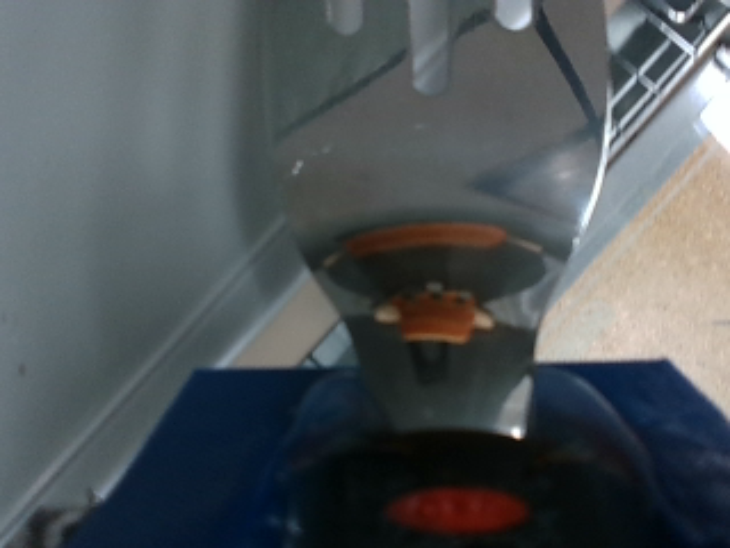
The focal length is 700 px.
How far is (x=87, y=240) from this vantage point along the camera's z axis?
0.417ft

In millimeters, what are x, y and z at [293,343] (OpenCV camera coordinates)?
(-16, 13, 130)

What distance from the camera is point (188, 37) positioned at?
0.129 meters

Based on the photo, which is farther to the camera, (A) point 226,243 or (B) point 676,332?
(B) point 676,332

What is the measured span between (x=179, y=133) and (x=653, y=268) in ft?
0.970

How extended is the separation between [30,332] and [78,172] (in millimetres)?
30

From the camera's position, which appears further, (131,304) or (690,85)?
(690,85)

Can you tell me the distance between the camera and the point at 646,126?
29.3 centimetres

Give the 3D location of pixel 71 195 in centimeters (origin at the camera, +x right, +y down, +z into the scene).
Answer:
(-5.6, -1.4, 12.8)

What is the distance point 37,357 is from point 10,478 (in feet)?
0.071

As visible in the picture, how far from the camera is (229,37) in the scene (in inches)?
5.05

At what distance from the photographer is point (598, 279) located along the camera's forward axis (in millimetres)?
363

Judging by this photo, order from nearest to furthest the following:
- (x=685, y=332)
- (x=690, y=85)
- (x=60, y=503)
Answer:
(x=60, y=503)
(x=690, y=85)
(x=685, y=332)

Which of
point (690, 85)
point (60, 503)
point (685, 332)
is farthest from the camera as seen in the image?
point (685, 332)

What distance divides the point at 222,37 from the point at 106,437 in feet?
0.245

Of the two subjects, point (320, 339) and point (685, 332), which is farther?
point (685, 332)

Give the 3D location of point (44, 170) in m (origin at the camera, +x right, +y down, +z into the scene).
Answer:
(-0.061, -0.019, 0.129)

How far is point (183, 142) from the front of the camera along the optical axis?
127mm

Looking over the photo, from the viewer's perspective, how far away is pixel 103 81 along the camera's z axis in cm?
12.9

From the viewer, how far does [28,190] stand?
12.9 cm

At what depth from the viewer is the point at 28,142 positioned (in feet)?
0.424
